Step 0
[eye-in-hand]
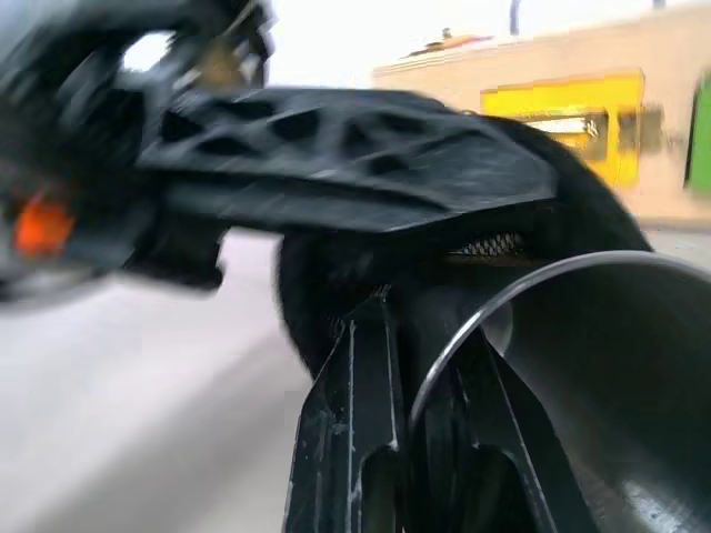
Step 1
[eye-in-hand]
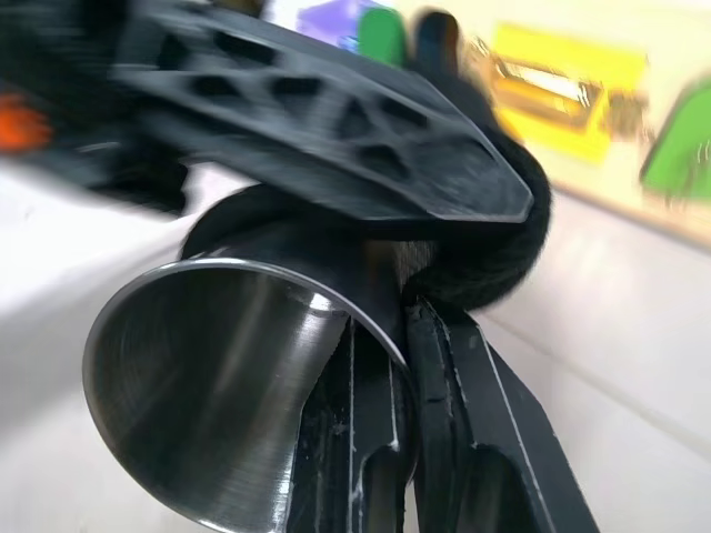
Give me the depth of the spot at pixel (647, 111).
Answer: Looks like 0.267 m.
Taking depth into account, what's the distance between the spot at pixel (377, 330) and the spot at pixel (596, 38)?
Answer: roughly 0.288 m
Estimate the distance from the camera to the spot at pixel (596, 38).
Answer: It's roughly 0.266 m from the lens.
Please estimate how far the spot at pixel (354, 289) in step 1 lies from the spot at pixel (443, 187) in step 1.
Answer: Best guess: 0.022 m.
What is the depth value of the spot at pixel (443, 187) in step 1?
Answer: It's about 0.072 m away.
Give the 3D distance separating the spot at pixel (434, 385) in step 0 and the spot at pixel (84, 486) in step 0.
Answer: I'd say 0.221 m.
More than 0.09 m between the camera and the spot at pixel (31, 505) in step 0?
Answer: Yes
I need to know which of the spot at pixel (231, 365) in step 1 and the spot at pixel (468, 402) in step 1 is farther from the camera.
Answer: The spot at pixel (231, 365) in step 1.
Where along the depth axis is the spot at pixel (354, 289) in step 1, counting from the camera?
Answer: I'd say 0.068 m.
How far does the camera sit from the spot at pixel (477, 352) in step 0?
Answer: About 0.067 m.
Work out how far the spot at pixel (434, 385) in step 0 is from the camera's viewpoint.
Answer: Maybe 0.065 m.
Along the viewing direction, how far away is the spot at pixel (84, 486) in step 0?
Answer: The depth is 0.210 m.
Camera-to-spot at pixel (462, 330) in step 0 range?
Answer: The camera is 0.063 m from the spot at pixel (462, 330) in step 0.
